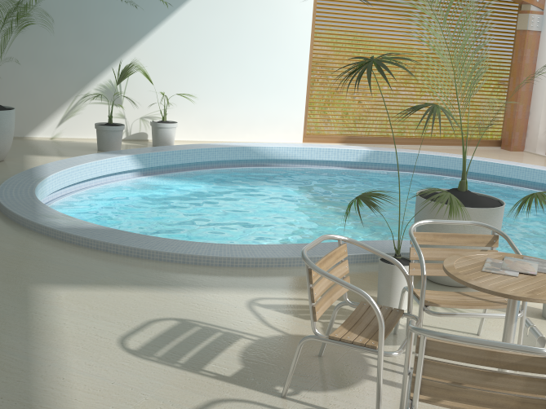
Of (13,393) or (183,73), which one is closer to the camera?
(13,393)

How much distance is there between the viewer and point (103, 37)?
10759mm

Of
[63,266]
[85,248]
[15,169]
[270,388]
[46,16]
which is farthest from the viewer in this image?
[46,16]

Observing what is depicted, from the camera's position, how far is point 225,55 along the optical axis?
11423mm

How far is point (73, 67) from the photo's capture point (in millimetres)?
10726

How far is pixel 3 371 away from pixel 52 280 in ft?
4.44

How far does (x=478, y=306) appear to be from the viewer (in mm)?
4002

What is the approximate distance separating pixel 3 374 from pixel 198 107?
821 cm

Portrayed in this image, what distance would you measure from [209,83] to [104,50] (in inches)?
66.5

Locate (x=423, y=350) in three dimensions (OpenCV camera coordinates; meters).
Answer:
(0.56, 0.55, 2.70)

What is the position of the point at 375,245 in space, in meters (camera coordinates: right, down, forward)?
(0.86, 0.35, 6.08)

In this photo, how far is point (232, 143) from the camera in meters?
11.2

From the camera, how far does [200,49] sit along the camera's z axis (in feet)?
37.0

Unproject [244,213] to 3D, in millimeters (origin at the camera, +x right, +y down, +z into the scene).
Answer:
(-326, 97, 8282)

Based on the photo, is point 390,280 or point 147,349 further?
point 390,280

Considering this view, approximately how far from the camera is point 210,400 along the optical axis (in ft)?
11.5

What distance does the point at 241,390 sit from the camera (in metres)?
3.62

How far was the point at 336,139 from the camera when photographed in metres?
12.6

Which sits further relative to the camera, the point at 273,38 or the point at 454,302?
the point at 273,38

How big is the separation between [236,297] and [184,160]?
18.7ft

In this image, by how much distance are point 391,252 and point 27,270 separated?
2.81 meters

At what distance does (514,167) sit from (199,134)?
16.3ft

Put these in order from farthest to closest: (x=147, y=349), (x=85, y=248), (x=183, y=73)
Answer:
1. (x=183, y=73)
2. (x=85, y=248)
3. (x=147, y=349)
